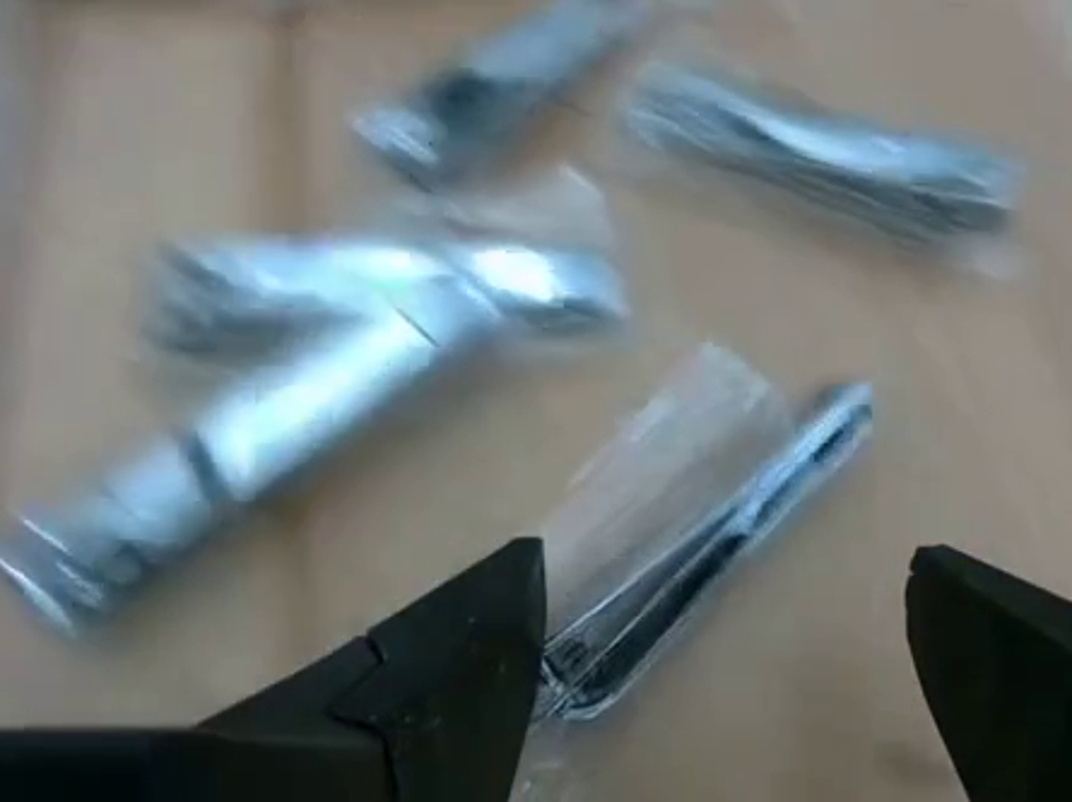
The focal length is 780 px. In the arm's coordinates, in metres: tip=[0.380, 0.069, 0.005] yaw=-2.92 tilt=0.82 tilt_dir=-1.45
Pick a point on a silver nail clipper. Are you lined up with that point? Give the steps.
Silver nail clipper: at (605, 649)
Where the gripper would land, going straight down: (711, 584)
Error right in the image ≈ -0.016 m
Error up in the image ≈ -0.010 m
Image right, in the arm's axes = (cos(yaw), sin(yaw)) = (cos(-2.92), sin(-2.92)) = (-0.976, -0.220)
Image up, in the arm's axes = (-sin(yaw), cos(yaw)) = (0.220, -0.976)
Move = error right × image right + error up × image up = -0.016 × (-0.976, -0.220) + (-0.010) × (0.220, -0.976) = (0.013, 0.013) m
New position = tip + move = (0.380, 0.069) + (0.013, 0.013) = (0.393, 0.082) m
Length of the move = √(0.013² + 0.013²) = 0.018 m
Lined up (within 0.02 m)? 0.018 < 0.02, so yes
